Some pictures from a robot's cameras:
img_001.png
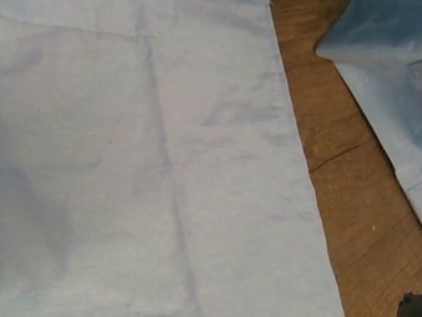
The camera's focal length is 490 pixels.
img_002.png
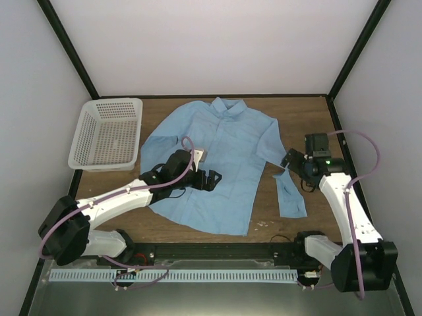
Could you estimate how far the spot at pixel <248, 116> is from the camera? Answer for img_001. Approximately 29.5 cm.
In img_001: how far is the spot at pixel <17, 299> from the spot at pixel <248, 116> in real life Approximately 16.4 cm.
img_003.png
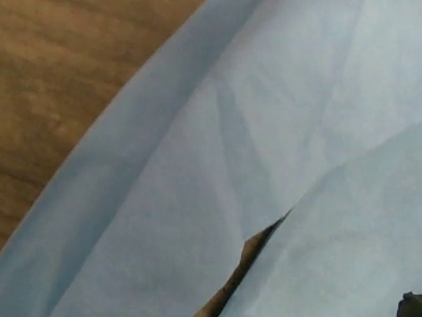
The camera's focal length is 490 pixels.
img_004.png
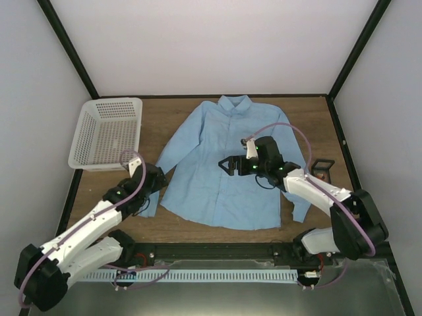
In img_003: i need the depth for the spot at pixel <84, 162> Approximately 19.7 cm.
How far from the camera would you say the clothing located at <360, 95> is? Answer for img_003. Approximately 20.2 cm.
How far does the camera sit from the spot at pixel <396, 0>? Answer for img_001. Approximately 34.8 cm.
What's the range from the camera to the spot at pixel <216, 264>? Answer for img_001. Approximately 25.4 cm.
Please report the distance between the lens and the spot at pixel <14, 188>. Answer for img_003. Approximately 18.6 cm.
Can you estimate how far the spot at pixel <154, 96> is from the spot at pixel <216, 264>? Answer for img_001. Approximately 9.4 cm.
